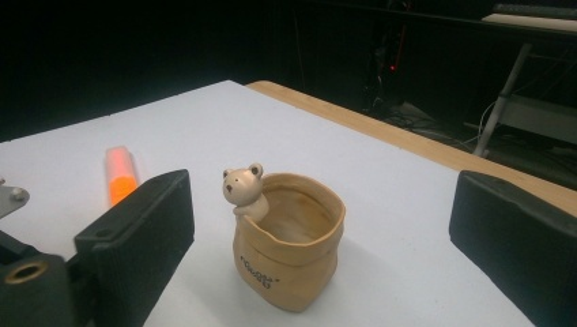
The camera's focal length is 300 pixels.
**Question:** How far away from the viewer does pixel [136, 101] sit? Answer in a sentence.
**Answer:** Pixel [136, 101] is at a depth of 102.5 cm.

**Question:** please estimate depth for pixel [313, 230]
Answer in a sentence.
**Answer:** Pixel [313, 230] appears at a camera distance of 25.2 cm.

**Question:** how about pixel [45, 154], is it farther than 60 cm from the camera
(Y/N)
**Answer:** N.

